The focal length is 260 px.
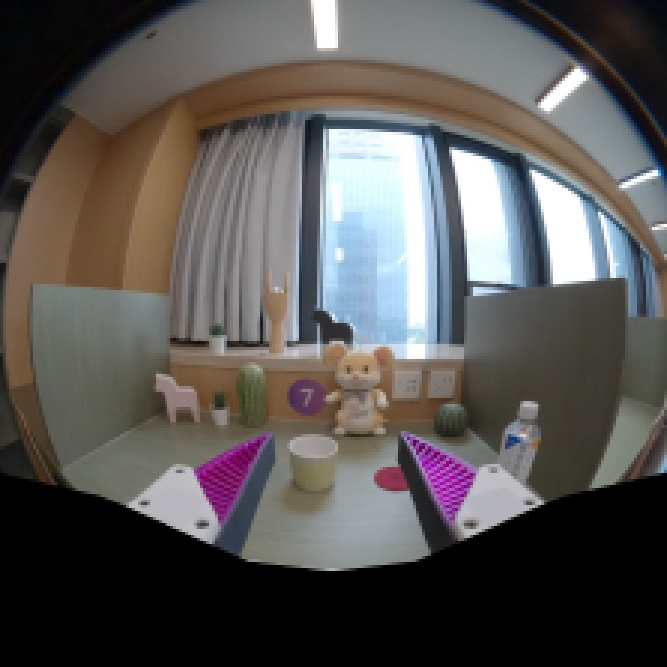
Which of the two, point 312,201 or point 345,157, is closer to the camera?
point 312,201

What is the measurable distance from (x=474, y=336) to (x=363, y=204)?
1.05 metres

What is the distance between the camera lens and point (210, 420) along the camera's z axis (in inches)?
28.93

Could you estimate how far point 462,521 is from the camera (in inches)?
2.43

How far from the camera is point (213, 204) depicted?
1033mm

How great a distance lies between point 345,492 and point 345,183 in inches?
59.93

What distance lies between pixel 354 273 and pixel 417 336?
0.51 m

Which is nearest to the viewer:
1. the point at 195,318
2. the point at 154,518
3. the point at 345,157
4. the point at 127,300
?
the point at 154,518

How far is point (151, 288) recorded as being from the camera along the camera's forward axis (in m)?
0.95

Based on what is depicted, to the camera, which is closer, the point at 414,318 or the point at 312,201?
the point at 312,201

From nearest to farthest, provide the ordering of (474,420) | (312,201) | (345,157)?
(474,420) → (312,201) → (345,157)

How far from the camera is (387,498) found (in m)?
0.41

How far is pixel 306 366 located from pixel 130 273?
817 mm

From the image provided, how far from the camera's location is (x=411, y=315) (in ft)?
4.74

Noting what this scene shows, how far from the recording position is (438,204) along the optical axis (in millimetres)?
1338

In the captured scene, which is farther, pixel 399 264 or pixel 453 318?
pixel 399 264

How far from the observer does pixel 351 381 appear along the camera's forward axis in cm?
67.5

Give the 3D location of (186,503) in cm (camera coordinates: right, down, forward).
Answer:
(-5.3, 6.2, 6.8)

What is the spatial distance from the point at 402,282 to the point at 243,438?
1162 millimetres

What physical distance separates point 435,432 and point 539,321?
447mm

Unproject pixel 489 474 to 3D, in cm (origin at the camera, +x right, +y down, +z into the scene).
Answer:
(6.7, 6.1, 8.5)

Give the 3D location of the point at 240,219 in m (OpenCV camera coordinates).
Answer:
(-0.419, -0.514, 1.053)

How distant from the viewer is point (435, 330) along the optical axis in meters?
1.45
